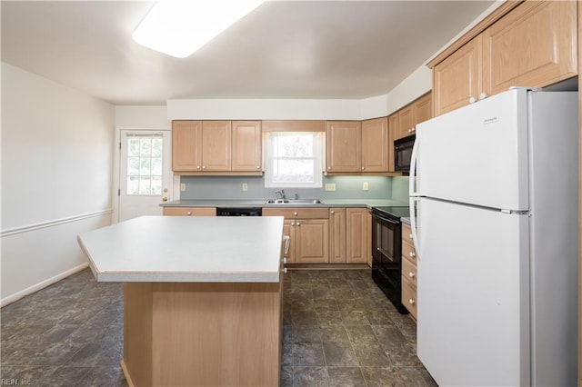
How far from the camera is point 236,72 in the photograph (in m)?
2.73

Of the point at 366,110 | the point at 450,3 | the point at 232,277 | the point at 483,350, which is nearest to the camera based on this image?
the point at 232,277

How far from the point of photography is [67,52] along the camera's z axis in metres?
2.33

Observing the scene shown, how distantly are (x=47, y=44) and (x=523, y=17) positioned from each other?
3391 mm

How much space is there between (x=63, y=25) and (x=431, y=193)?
286 cm

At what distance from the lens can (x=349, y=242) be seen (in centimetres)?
344

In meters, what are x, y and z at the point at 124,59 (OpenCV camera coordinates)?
(-1.60, -1.29, 2.45)

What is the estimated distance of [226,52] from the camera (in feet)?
7.55

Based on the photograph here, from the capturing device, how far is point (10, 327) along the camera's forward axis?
2.08m

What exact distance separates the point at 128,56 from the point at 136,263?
229 cm

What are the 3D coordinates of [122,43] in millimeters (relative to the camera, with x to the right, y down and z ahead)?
(-1418, -1265, 2146)

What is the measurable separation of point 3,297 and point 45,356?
1299mm

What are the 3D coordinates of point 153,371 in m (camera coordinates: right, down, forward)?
(-0.60, 0.78, 1.12)

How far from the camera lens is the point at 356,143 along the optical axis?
3639 millimetres

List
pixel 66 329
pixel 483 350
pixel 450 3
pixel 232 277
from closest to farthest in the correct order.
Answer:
pixel 232 277, pixel 483 350, pixel 450 3, pixel 66 329

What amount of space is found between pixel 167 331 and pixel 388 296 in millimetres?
2173

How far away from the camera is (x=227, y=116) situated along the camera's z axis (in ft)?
12.0

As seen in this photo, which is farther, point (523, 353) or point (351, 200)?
point (351, 200)

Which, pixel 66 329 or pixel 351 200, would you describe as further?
pixel 351 200

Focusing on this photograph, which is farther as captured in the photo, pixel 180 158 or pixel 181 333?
pixel 180 158

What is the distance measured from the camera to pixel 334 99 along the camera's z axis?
11.9 ft

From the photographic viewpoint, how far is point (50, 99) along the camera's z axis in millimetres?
2982

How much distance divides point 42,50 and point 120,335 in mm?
2571
